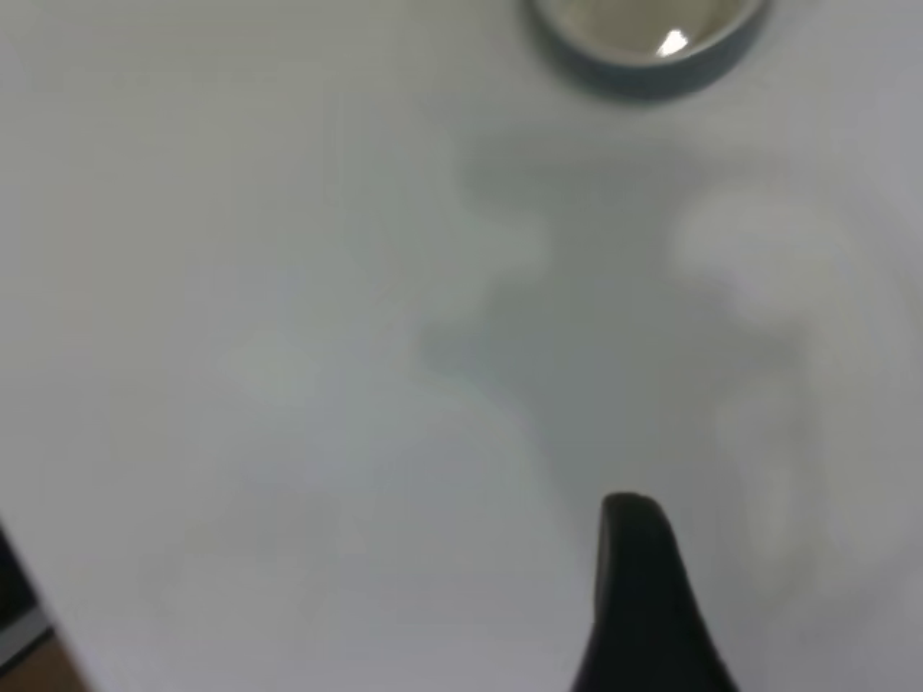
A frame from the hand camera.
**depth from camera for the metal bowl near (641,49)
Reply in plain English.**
It's about 363mm away.

